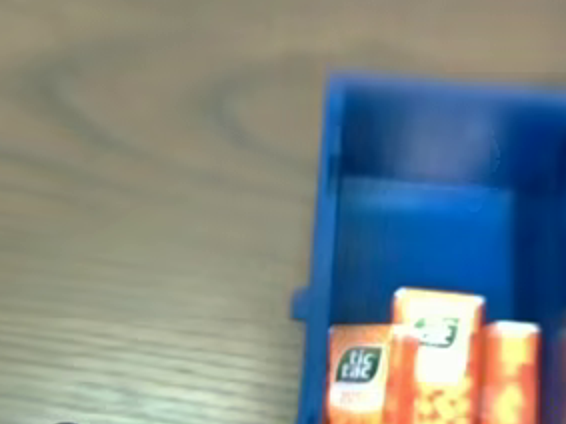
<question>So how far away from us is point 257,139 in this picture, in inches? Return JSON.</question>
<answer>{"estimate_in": 12.5}</answer>
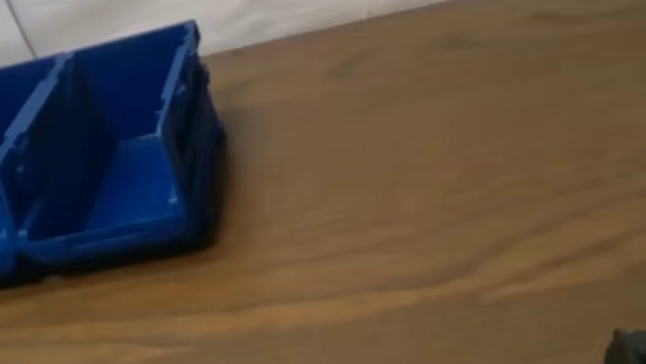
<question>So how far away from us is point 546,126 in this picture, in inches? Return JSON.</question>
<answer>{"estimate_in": 16.4}</answer>
